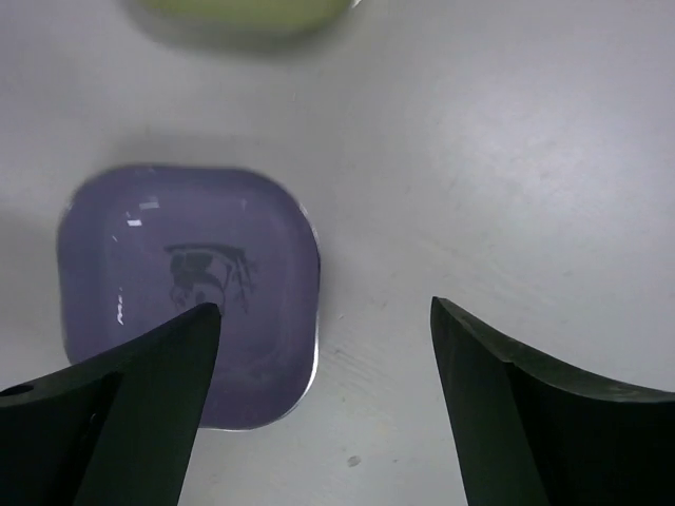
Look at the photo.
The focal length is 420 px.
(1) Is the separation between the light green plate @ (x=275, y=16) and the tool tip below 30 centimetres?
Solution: Yes
